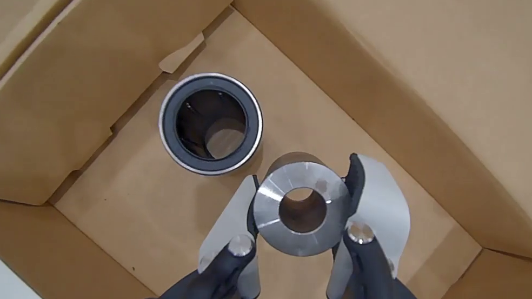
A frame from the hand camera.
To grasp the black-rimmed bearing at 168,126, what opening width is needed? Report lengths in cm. Looks like 5.0 centimeters.
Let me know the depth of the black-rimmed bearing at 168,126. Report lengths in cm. Looks like 12.8 centimeters.
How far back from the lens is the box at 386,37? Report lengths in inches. 5.2 inches, roughly.
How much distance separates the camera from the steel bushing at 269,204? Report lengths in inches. That's 4.1 inches.
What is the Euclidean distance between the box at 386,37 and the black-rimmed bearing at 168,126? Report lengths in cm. Looks like 12.0 centimeters.
